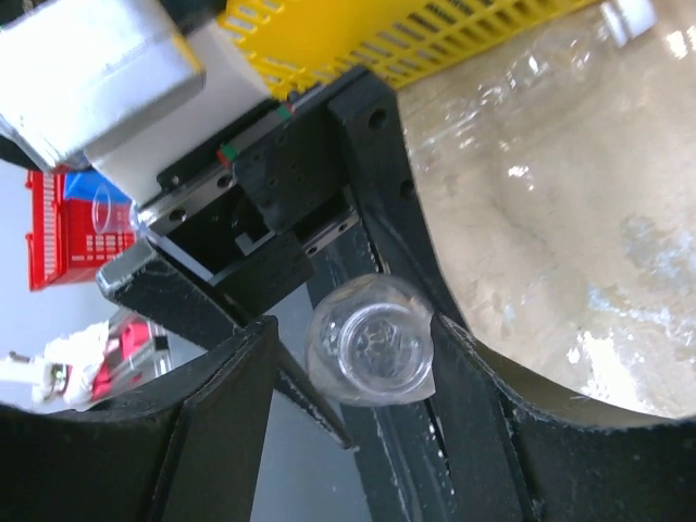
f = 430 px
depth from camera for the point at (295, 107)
14.6 cm from the camera.

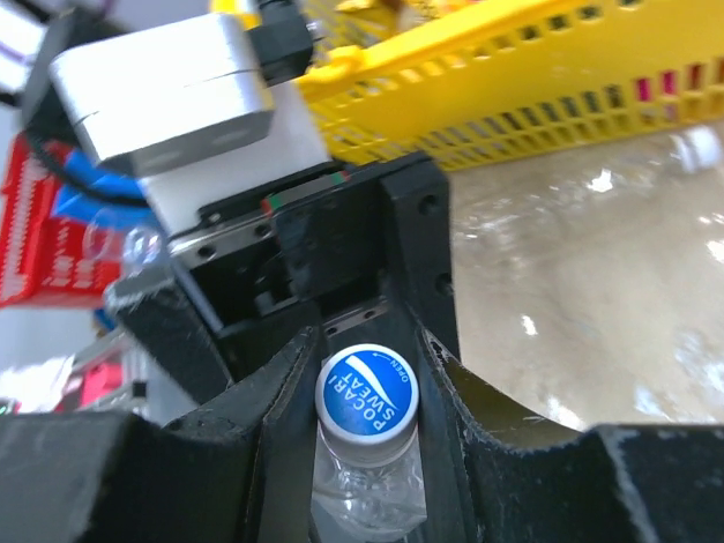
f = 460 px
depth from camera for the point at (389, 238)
17.0 cm from the camera.

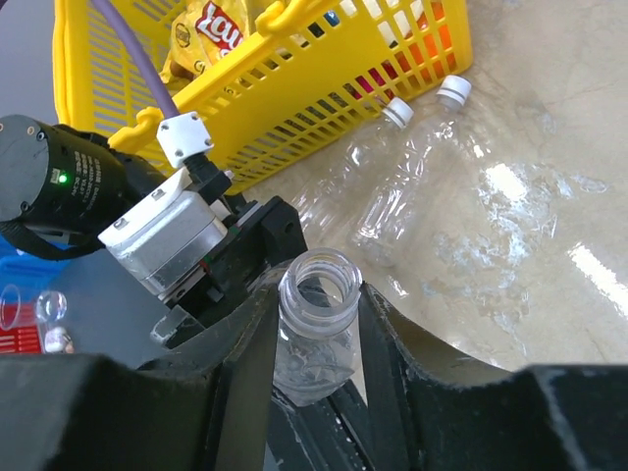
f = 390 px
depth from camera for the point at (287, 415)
49.6 cm from the camera.

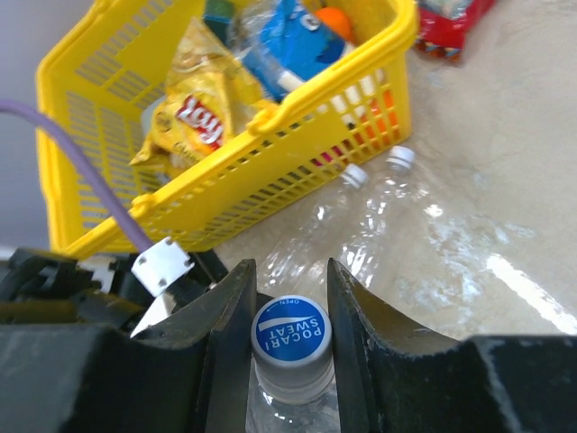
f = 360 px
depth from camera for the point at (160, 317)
15.3 cm from the camera.

